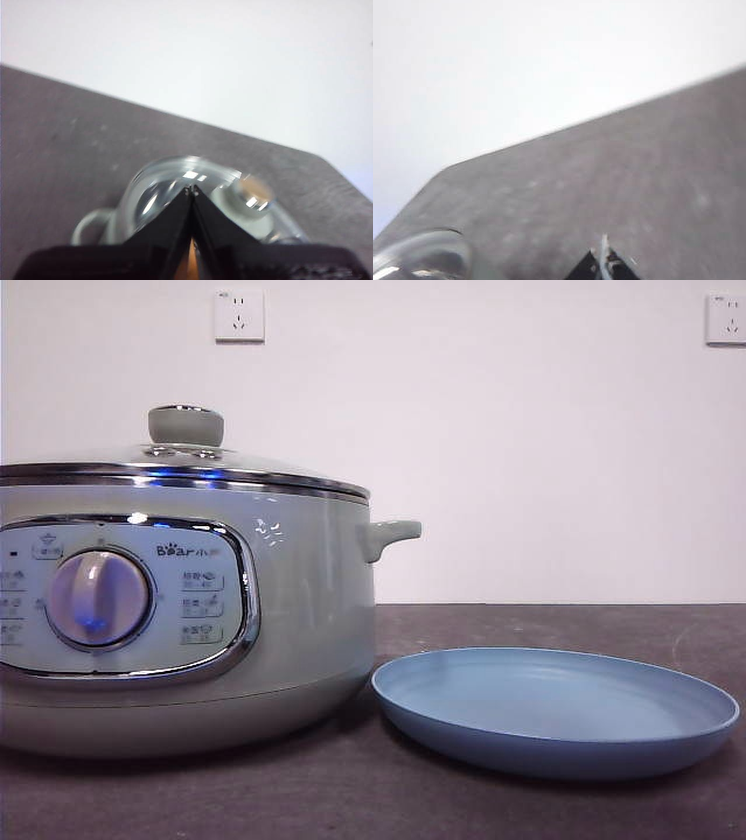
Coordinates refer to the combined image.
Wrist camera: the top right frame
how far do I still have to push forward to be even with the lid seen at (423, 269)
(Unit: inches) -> 11.4
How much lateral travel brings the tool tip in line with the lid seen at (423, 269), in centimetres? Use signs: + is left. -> 19.5
